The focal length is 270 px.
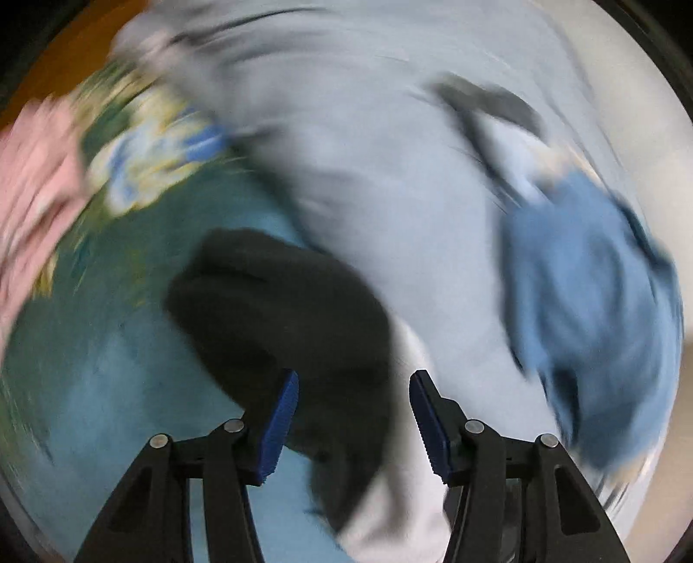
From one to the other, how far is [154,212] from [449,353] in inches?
10.11

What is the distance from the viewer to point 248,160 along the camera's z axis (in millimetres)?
186

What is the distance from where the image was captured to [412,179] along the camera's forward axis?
0.507ft

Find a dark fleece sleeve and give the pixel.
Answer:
[277, 312]

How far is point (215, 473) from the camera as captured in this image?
51 millimetres

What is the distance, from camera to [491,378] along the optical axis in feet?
0.575

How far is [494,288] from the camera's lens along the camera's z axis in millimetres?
168

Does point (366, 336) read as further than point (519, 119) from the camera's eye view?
No

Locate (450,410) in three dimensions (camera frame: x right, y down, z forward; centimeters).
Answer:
(3.4, 3.8, 8.2)

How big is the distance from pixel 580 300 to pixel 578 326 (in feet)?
0.082

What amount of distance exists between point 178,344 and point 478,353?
0.213 metres

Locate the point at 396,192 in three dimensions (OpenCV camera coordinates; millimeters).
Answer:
(27, -67, 153)

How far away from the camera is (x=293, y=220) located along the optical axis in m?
0.183

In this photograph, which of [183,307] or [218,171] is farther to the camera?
[218,171]

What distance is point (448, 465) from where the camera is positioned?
0.062 m

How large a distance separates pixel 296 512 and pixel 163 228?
0.243 metres

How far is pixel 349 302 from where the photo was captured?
0.154 metres
